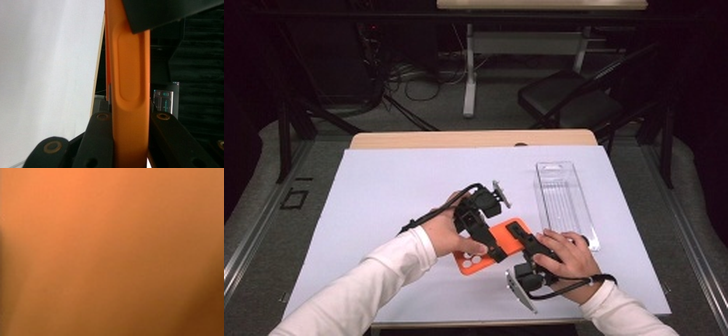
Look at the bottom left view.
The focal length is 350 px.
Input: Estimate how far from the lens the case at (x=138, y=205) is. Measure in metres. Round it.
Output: Roughly 0.08 m
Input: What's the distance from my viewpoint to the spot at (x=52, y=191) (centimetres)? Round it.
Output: Roughly 8 cm
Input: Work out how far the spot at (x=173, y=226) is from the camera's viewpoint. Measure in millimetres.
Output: Roughly 84 mm
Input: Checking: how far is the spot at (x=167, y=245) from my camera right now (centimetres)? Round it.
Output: Roughly 8 cm
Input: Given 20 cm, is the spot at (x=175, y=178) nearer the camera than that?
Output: Yes
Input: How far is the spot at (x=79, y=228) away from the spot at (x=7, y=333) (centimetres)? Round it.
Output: Roughly 3 cm
